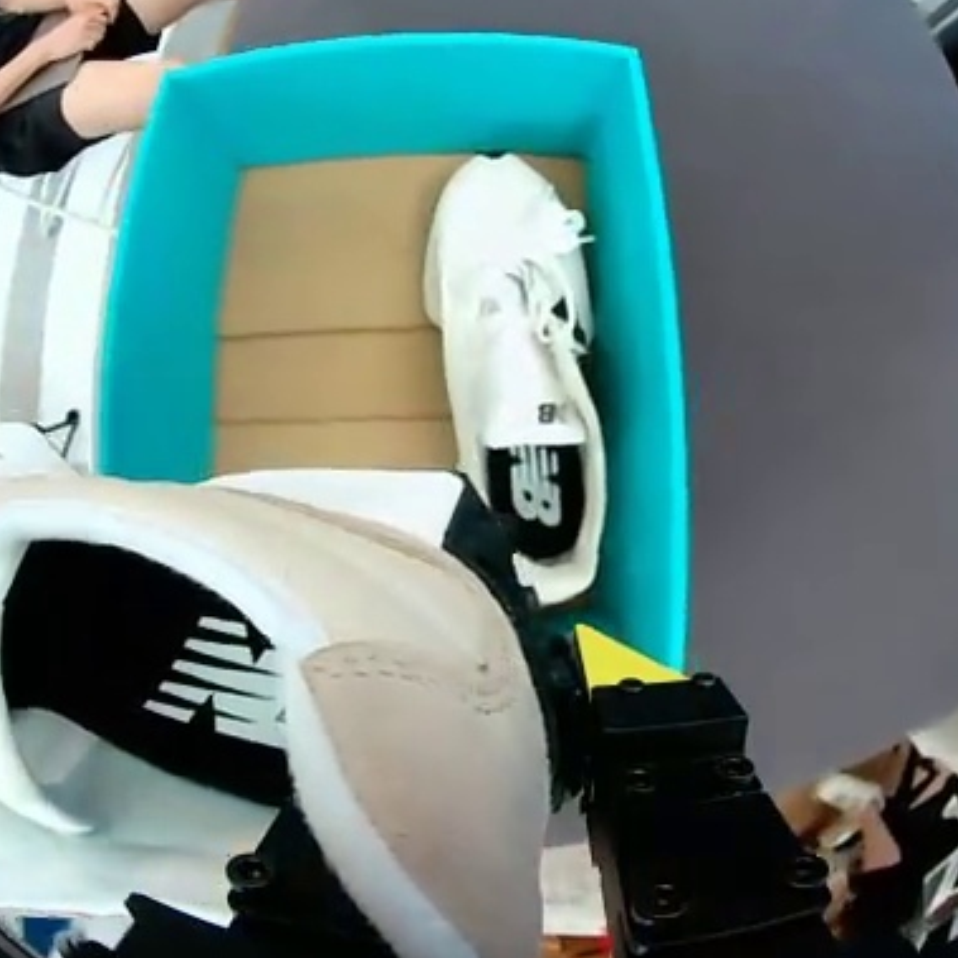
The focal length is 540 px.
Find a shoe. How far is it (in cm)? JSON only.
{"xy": [501, 284], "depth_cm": 29.4}
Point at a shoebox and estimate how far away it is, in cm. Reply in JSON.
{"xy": [271, 342], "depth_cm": 35.4}
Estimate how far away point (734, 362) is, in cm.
40.9
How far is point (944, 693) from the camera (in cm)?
43.5
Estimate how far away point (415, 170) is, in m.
0.377
